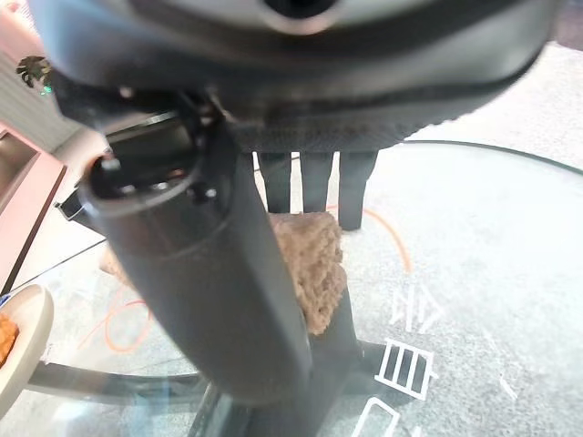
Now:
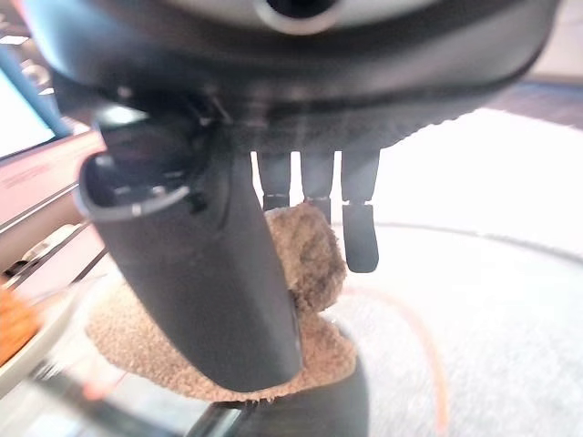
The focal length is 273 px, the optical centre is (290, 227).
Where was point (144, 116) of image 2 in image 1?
moved
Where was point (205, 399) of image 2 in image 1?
hidden
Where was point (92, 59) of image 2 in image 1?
on the gripper
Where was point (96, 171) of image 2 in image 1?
on the gripper
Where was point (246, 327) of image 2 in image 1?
moved
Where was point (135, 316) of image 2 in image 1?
hidden
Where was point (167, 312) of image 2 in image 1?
on the gripper
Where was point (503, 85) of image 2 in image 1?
on the gripper
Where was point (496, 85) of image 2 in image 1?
on the gripper
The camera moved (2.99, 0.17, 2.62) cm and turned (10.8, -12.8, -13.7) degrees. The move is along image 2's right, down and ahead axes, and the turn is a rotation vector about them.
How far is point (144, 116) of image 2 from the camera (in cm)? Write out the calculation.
Match in image 1: it moved, so can't triangulate
Depth ≈ 5.0 cm
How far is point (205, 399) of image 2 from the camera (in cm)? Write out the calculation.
Match in image 1: hidden, so can't triangulate
Depth ≈ 11.8 cm
